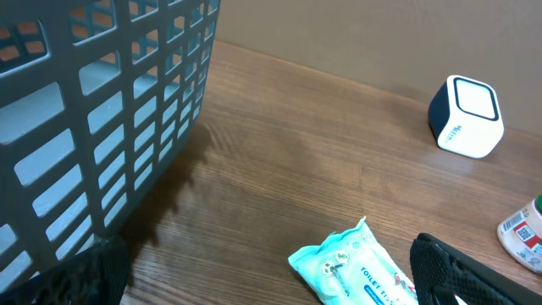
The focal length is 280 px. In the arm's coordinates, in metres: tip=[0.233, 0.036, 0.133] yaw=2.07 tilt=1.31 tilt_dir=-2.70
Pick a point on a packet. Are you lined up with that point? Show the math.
Packet: at (347, 268)
Where the gripper would land if lowered straight down: below the picture
Error right in the picture ≈ 0.089 m
Error up in the picture ≈ 0.057 m
Picture right, in the arm's axes = (cos(yaw), sin(yaw)) = (cos(2.07), sin(2.07)) = (-0.479, 0.878)
Picture up, in the arm's axes = (-sin(yaw), cos(yaw)) = (-0.878, -0.479)
Move = error right * picture right + error up * picture up = 0.089 * (-0.479, 0.878) + 0.057 * (-0.878, -0.479) = (-0.093, 0.051) m
Target = tip + move = (0.233, 0.036) + (-0.093, 0.051) = (0.140, 0.087) m
Distance to move = sqrt((-0.093)^2 + 0.051^2) = 0.106 m
Lined up (within 0.02 m)? 0.106 >= 0.02, so no
